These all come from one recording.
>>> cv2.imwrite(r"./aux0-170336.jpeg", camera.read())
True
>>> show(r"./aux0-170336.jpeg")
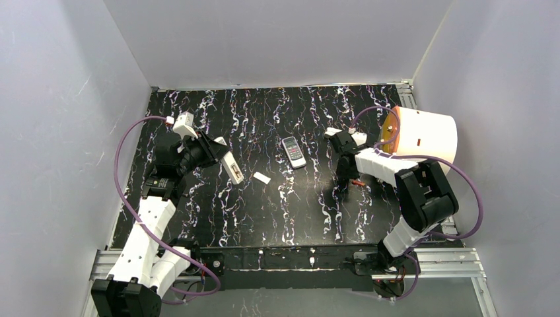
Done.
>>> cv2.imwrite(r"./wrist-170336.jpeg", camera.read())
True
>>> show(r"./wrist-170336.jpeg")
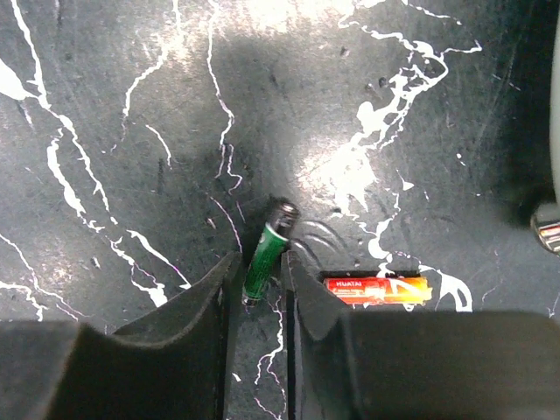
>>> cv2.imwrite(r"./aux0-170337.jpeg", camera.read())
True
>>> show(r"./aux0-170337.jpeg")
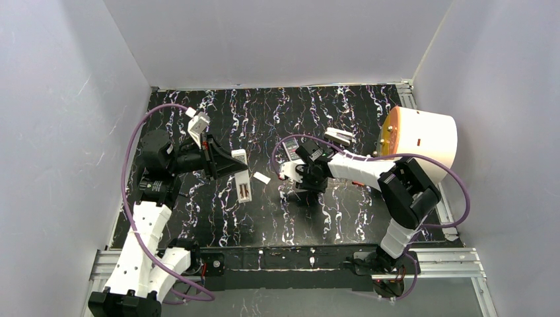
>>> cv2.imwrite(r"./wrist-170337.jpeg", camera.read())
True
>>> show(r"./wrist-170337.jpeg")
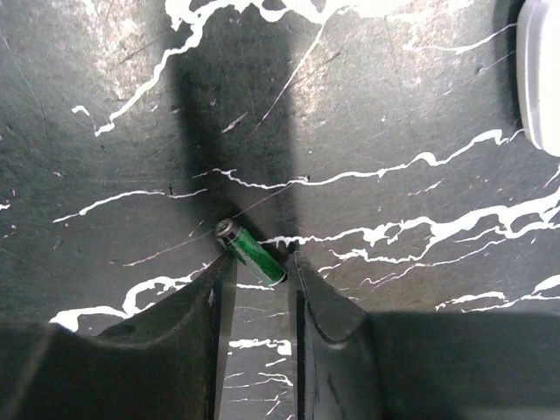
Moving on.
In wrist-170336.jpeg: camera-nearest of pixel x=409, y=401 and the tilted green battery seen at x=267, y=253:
Pixel x=409, y=401.
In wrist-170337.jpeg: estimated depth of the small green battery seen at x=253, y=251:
0.145 metres.
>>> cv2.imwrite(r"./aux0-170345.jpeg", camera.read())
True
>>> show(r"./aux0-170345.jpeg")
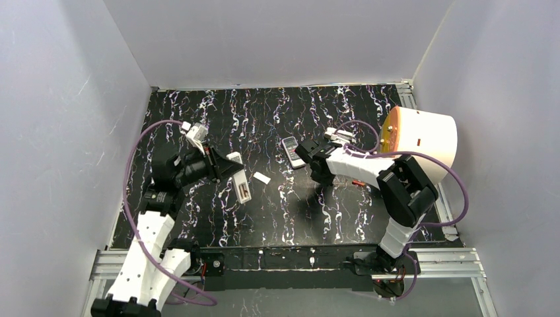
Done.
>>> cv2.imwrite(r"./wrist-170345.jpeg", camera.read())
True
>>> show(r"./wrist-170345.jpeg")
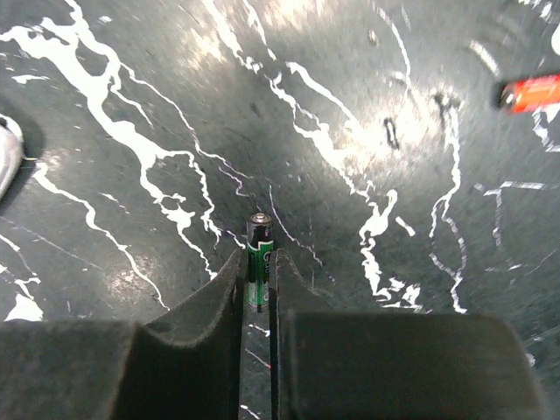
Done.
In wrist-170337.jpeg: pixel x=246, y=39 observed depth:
0.103 metres.
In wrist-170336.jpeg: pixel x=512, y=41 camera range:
0.132 metres.
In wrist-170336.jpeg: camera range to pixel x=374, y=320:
0.034 metres.
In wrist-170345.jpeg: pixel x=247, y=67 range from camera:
0.135 metres.
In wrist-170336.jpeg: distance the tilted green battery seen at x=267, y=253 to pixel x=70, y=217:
0.075 metres.
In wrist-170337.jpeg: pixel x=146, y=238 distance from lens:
0.140 metres.
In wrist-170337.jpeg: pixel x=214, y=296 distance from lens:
0.101 metres.
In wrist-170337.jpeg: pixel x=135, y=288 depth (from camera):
0.154 metres.
